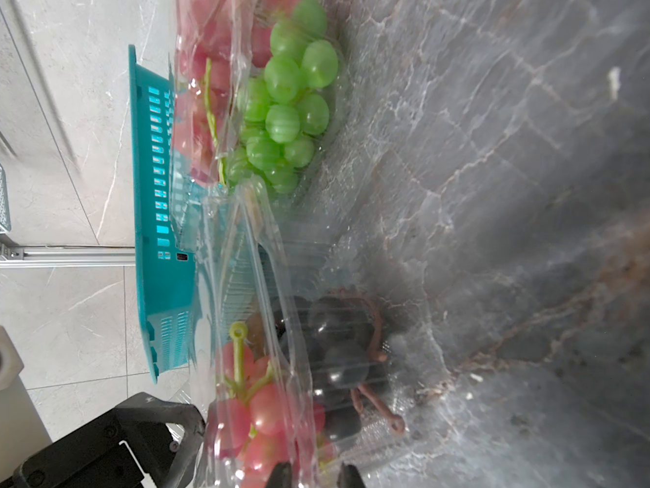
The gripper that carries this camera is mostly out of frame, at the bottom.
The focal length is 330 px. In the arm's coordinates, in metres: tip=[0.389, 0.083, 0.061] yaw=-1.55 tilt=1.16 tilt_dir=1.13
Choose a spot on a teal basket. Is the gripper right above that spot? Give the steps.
Teal basket: at (163, 263)
Where the gripper would land: (455, 440)
Error right in the image ≈ -0.200 m
Error up in the image ≈ 0.064 m
Image right, in the arm's axes = (cos(yaw), sin(yaw)) = (cos(-1.55), sin(-1.55)) = (0.021, -1.000)
Image up, in the arm's axes = (-sin(yaw), cos(yaw)) = (1.000, 0.021)
Move = error right × image right + error up × image up = -0.200 × (0.021, -1.000) + 0.064 × (1.000, 0.021) = (0.060, 0.201) m
Goal = tip + move = (0.389, 0.083) + (0.060, 0.201) = (0.449, 0.284) m
Length of the move = √(0.060² + 0.201²) = 0.210 m
Lined up (within 0.02 m)? 0.210 ≥ 0.02, so no
